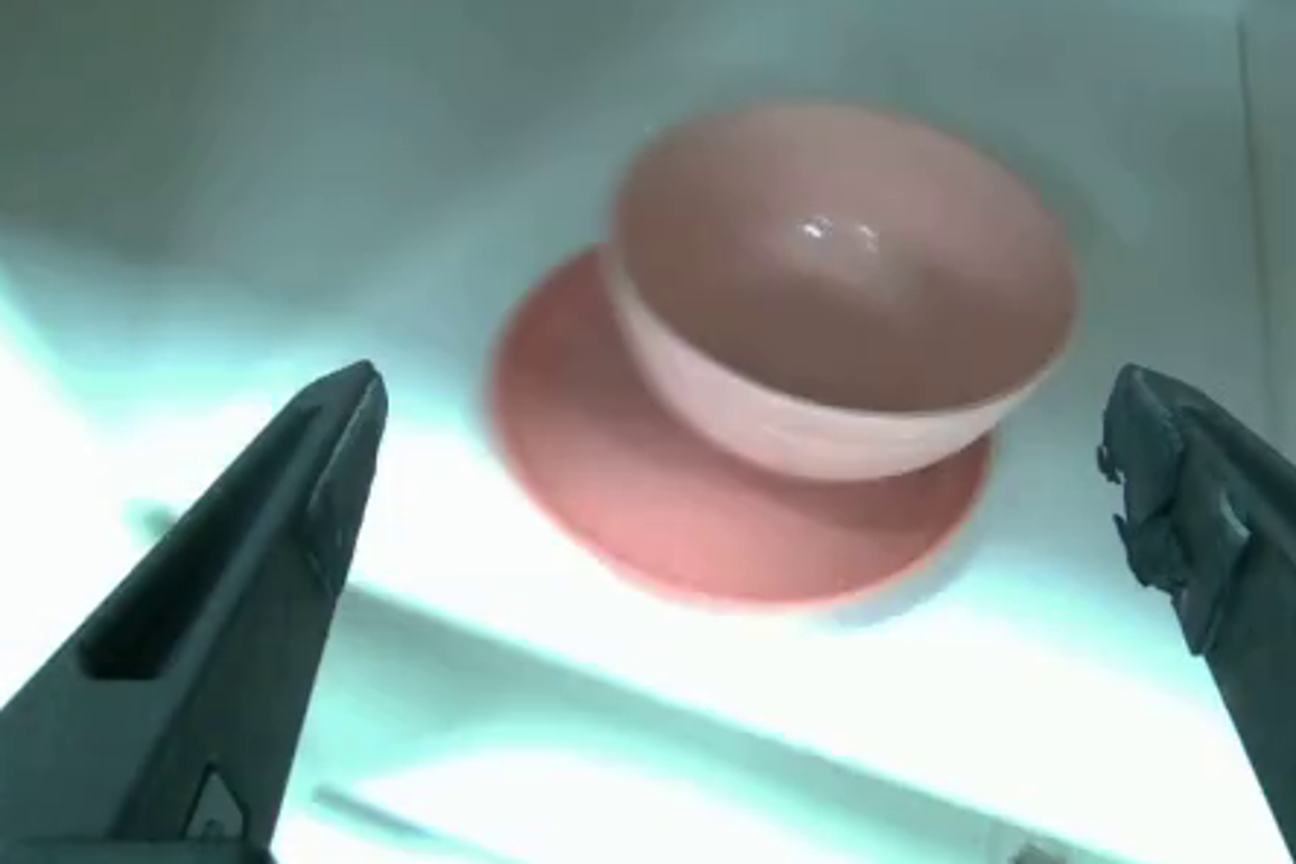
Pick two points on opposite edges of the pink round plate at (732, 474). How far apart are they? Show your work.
True span ≈ 14.8 cm
Opposite edges: (497, 367), (924, 562)
Apparent span = √((924 - 497)² + (562 - 367)²) = 469 px
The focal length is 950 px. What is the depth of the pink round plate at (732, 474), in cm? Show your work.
Depth = focal length · true span / apparent span = 950 · 14.8 / 469 = 30.0 cm
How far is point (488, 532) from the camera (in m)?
0.286
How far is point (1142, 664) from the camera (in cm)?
26.9
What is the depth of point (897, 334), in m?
0.316
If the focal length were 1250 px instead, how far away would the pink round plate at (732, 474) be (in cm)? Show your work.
Depth = focal length · true span / apparent span = 1250 · 14.8 / 469 = 39.4 cm
